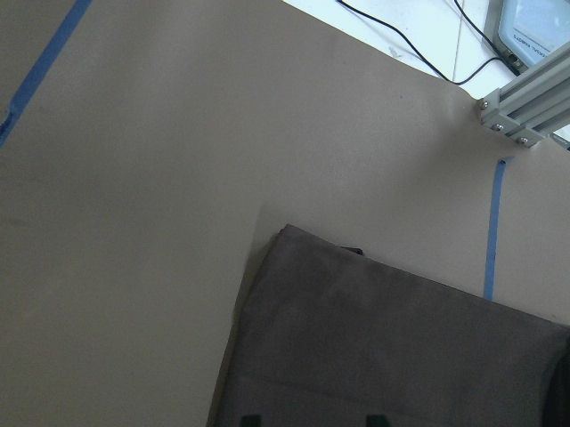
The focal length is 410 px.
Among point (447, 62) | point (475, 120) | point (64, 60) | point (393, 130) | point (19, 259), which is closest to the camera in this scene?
point (19, 259)

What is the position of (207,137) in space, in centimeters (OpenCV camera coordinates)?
(-6.0, -6.1, 32.0)

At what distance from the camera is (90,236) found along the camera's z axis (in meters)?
0.272

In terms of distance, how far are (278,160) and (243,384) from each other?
0.170 metres

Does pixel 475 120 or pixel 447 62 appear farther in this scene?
pixel 447 62

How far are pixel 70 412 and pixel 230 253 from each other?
0.136m

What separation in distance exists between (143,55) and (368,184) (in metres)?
0.209

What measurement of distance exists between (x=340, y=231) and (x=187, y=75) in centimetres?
17.5

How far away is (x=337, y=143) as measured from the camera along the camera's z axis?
14.15 inches

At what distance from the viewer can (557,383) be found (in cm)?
36.4

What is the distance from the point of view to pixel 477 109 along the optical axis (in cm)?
42.6

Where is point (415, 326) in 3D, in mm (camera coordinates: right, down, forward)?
(104, 89, 333)

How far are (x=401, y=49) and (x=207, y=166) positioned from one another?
0.388 metres

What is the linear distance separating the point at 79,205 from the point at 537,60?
2.162 feet

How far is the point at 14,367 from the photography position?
238mm

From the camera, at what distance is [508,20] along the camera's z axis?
625 mm

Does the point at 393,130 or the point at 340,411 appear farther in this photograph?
the point at 393,130

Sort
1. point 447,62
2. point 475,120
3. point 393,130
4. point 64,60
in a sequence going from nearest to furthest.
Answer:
point 64,60 → point 393,130 → point 475,120 → point 447,62

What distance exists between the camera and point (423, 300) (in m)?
0.342

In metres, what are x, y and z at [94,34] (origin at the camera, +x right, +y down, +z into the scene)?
(-0.144, -0.138, 0.312)

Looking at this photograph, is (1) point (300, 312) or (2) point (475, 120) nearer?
(1) point (300, 312)

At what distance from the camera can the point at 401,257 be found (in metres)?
0.349

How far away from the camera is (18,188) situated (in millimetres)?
265
